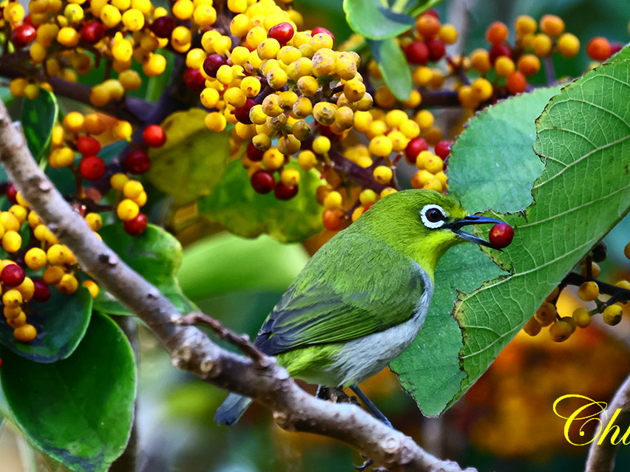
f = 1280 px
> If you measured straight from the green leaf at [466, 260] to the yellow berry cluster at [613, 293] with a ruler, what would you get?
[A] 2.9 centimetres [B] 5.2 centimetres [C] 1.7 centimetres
[B]
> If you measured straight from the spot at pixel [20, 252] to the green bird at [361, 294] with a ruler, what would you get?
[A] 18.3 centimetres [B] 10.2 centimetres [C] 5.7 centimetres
[B]
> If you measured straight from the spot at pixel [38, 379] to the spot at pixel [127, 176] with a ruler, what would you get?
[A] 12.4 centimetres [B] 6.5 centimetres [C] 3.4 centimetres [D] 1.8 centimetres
[B]
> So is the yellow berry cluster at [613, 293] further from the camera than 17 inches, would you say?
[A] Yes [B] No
[B]
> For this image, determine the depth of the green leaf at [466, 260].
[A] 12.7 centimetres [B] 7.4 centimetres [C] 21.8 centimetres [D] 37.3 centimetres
[D]
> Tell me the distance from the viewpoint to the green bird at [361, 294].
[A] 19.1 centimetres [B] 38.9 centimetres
[B]
